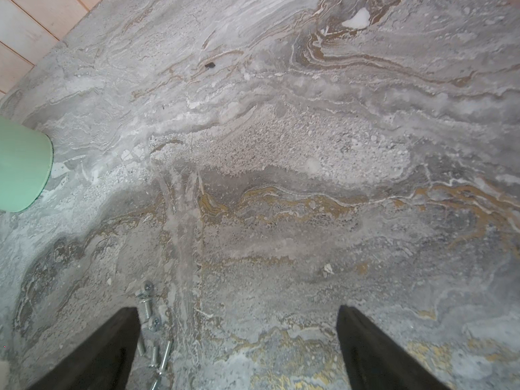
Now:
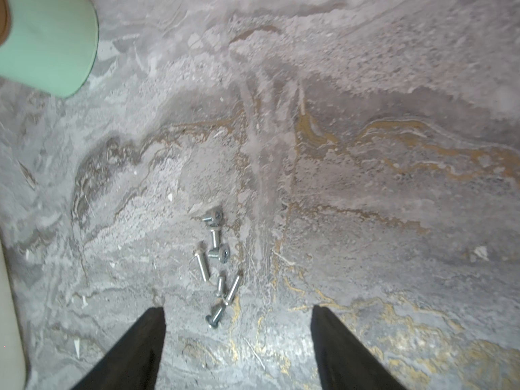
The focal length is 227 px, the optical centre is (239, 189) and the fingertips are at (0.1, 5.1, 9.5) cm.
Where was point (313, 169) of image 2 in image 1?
[214, 232]
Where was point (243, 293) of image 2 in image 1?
[175, 358]
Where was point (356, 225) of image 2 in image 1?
[249, 269]
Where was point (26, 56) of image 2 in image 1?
out of view
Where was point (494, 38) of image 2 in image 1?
[297, 133]
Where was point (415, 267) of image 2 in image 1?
[293, 292]
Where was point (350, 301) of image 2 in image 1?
[257, 337]
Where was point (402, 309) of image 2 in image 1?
[293, 331]
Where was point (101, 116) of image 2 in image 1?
[51, 222]
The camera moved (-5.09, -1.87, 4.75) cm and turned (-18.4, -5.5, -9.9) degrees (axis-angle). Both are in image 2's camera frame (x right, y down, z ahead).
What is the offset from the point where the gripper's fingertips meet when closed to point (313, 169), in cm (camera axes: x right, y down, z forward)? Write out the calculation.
Same point in image 1: (214, 232)
Lens distortion: small
Without the rotation = (214, 232) rotated by (18.4, 5.5, 9.9) degrees = (235, 156)
Disparity in x = 235 - 313 = -78 px
Pixels from centre = 235 - 239 = -4 px
Depth = (focal length * move right - pixels from centre * move ahead) / disparity = (227 * (-5.09) - (-4) * 4.75) / (-78) = (-1155.43 - (-19)) / (-78) = -1136.43 / (-78) = 14.6 cm
Right of the camera = (x - centre x) * depth / focal length = (313 - 239) * 14.6 / 227 = 4.8 cm
Down from the camera = (y - centre y) * depth / focal length = (169 - 189) * 14.6 / 227 = -1.3 cm
From the fingertips = (right, down, depth) - fingertips = (4.8, -1.3, 14.6) - (0.1, 5.1, 9.5) = (4.7, -6.4, 5.1) cm
Would closing now pinch that exact spot? no
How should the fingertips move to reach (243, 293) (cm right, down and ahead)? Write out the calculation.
Same point in image 1: (175, 358)
Lens distortion: small
Without the rotation = (175, 358) rotated by (18.4, 5.5, 9.9) degrees = (188, 253)
Disparity in x = 188 - 243 = -55 px
Pixels from centre = 188 - 239 = -51 px
Depth = (focal length * move right - pixels from centre * move ahead) / disparity = (227 * (-5.09) - (-51) * 4.75) / (-55) = (-1155.43 - (-242.25)) / (-55) = -913.18 / (-55) = 16.6 cm
Right of the camera ~ 0.3 cm
Down from the camera ~ 7.1 cm
From the fingertips = (right, down, depth) - fingertips = (0.3, 7.1, 16.6) - (0.1, 5.1, 9.5) = (0.2, 2.0, 7.1) cm
Would closing now pinch that exact spot? no
